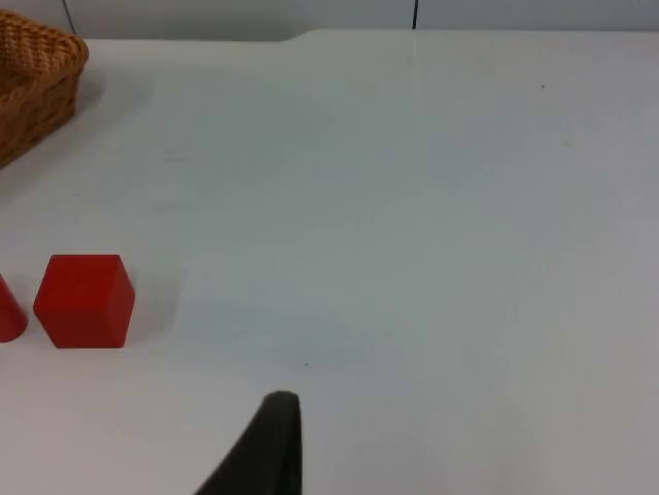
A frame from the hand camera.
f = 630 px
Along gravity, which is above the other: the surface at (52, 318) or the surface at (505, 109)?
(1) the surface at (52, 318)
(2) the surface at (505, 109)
1
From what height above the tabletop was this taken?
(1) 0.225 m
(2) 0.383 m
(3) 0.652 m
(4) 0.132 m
2
